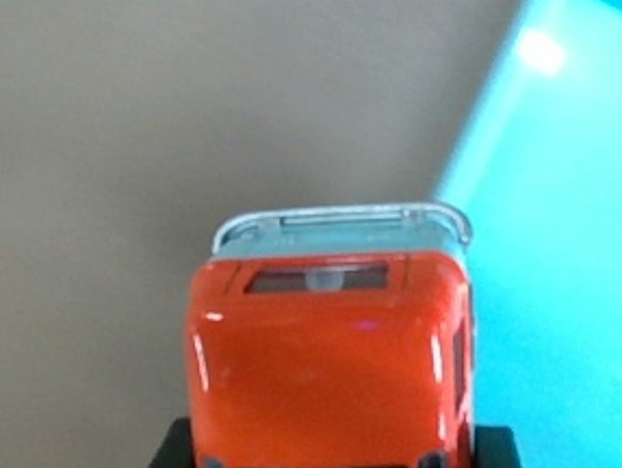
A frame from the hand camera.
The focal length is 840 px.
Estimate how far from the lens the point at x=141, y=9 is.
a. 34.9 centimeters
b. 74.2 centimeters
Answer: a. 34.9 centimeters
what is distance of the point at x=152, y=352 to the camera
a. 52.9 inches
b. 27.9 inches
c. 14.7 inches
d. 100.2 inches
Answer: c. 14.7 inches
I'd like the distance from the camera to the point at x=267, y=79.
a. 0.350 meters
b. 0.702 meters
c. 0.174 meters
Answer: a. 0.350 meters
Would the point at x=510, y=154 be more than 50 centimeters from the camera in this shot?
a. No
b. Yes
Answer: a. No
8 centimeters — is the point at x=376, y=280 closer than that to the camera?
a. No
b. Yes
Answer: a. No
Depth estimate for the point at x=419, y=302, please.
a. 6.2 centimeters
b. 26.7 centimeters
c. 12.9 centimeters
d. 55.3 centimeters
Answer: c. 12.9 centimeters
